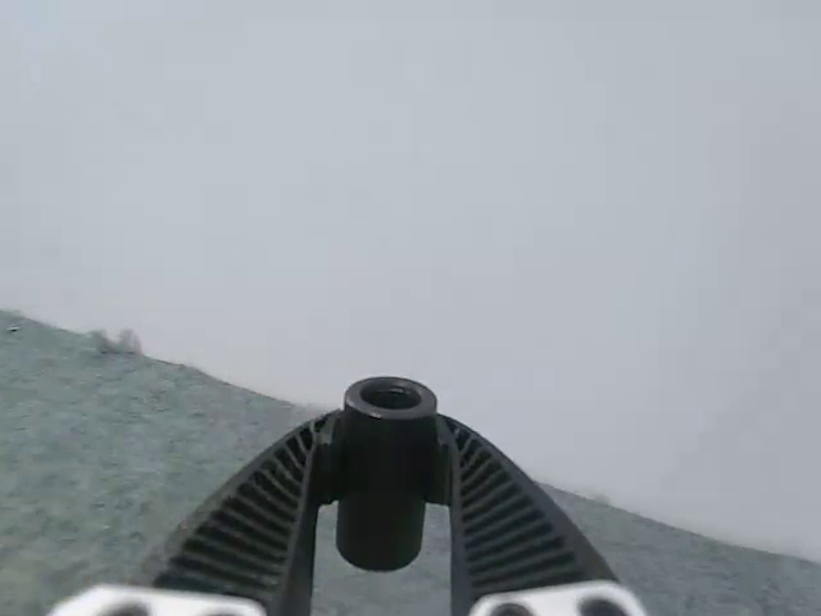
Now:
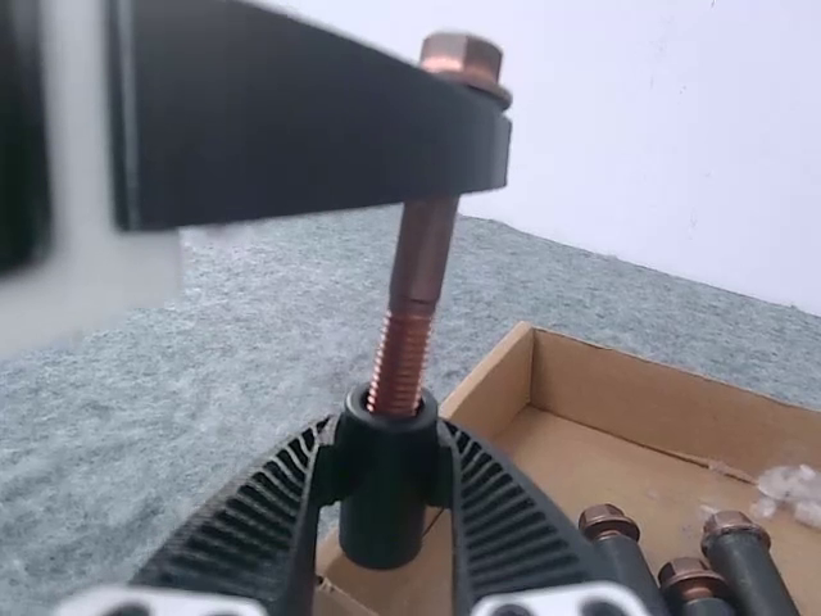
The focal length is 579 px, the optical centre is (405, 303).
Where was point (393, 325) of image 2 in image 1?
moved
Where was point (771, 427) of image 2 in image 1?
out of view
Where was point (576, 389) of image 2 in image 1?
out of view
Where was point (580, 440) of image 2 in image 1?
out of view
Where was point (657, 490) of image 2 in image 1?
out of view
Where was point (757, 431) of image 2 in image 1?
out of view
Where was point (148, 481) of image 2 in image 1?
out of view
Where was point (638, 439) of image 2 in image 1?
out of view
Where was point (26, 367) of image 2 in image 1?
out of view
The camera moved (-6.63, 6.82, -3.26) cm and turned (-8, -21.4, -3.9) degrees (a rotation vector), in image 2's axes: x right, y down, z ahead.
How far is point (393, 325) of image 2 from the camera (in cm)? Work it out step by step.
Match in image 1: it moved, so can't triangulate
Depth by eye ~ 10.6 cm
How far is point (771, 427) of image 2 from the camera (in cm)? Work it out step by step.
Match in image 1: out of view, so can't triangulate
Depth by eye ~ 21.2 cm
